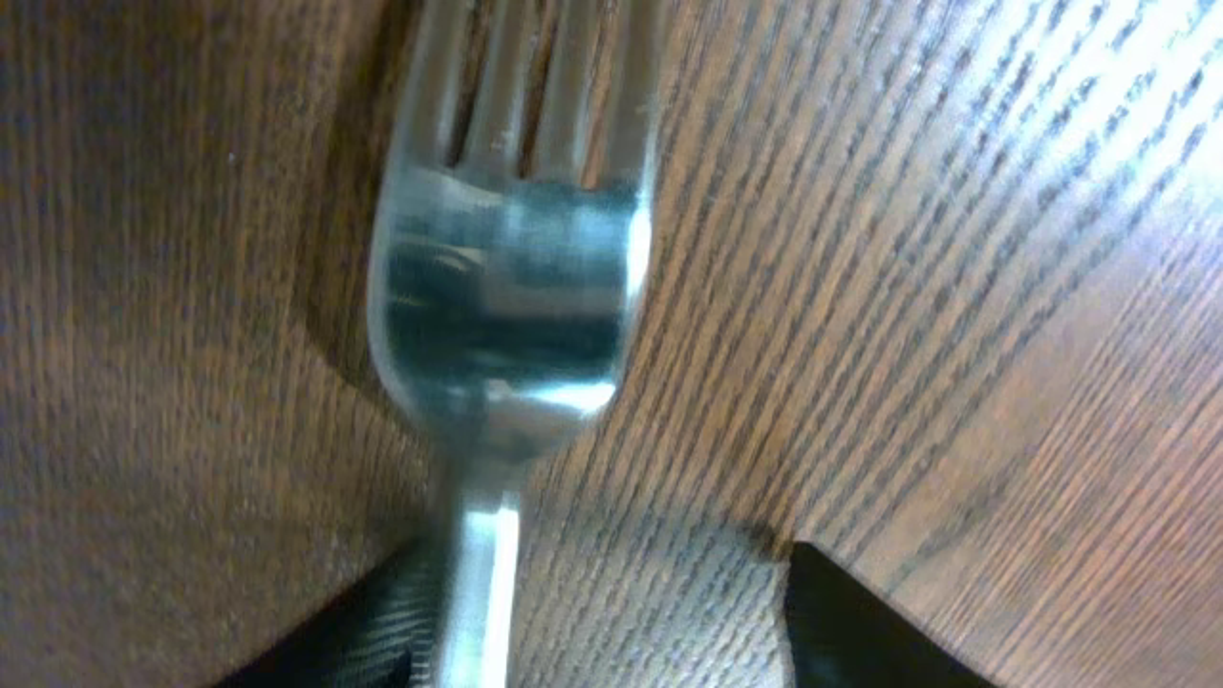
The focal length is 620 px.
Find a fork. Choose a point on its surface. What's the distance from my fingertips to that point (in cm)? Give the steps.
Where the fingertips would meet: pixel (604, 569), depth ≈ 9.5 cm
Fork: pixel (511, 249), depth ≈ 7.3 cm
Forward = object depth - fingertip depth = 7.3 - 9.5 = -2.2 cm
Right of the fingertips ≈ -1.1 cm
Down from the fingertips ≈ -4.6 cm
Distance = sqrt(forward^2 + right^2 + down^2) = sqrt((-2.2)^2 + (-1.1)^2 + (-4.6)^2) = 5.2 cm
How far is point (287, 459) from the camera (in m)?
0.09
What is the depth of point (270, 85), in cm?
6.9
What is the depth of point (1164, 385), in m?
0.09
